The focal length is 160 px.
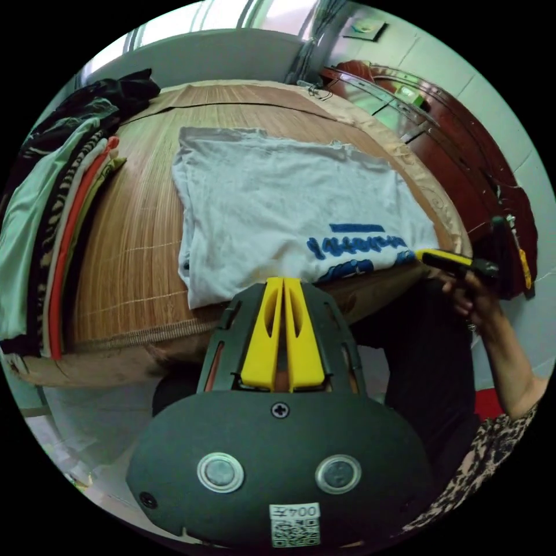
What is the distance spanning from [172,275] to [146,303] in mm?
54

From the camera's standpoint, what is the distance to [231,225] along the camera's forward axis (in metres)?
0.243

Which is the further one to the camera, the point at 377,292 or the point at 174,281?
the point at 377,292

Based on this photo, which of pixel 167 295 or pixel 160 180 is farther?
pixel 160 180

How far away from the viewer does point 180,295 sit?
0.196 m

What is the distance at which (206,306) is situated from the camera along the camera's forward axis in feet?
0.659

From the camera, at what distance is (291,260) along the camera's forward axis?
0.249 metres

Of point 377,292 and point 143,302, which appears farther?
point 377,292

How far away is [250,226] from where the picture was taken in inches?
9.94

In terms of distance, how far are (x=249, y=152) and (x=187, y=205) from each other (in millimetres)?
227

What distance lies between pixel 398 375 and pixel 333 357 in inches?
19.69

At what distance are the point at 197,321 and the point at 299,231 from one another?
8.33 inches

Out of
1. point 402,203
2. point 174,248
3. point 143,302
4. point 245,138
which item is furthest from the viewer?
point 402,203

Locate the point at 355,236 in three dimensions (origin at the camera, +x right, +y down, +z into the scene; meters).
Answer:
(0.150, -0.093, 0.303)

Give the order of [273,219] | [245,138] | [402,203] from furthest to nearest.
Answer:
[402,203]
[245,138]
[273,219]

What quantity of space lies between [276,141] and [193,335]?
513 millimetres

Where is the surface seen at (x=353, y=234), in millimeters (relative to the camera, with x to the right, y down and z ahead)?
(146, -98, 305)

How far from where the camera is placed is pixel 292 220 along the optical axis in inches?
10.98

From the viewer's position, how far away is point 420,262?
359 millimetres

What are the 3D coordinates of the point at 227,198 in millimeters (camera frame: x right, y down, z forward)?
(-95, -148, 259)

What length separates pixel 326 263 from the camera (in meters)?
0.248

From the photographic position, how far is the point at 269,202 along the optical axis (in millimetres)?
281

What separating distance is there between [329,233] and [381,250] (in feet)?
0.401
